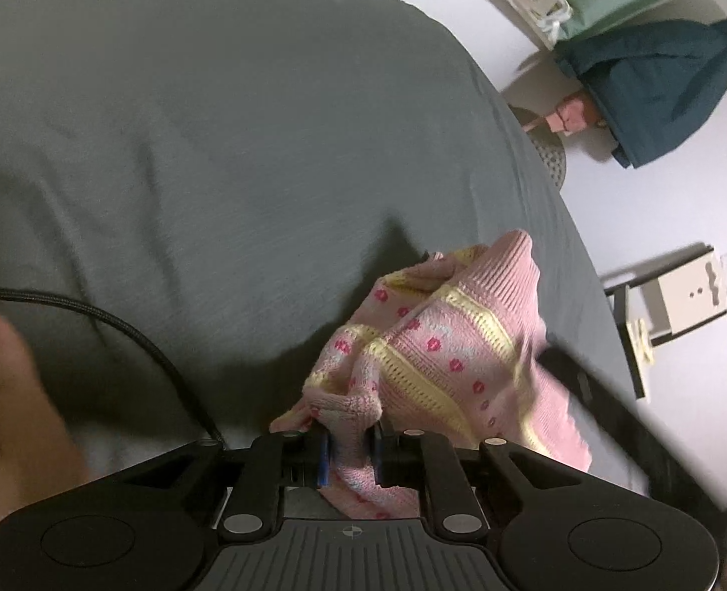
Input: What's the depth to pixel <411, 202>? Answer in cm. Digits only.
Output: 28.4
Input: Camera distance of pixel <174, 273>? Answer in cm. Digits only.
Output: 15.3
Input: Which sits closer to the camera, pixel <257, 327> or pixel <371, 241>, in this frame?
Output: pixel <257, 327>
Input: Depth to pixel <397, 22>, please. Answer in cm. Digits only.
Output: 43.4
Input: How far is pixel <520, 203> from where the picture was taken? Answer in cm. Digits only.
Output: 44.9
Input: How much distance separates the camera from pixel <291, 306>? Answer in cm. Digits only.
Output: 18.8
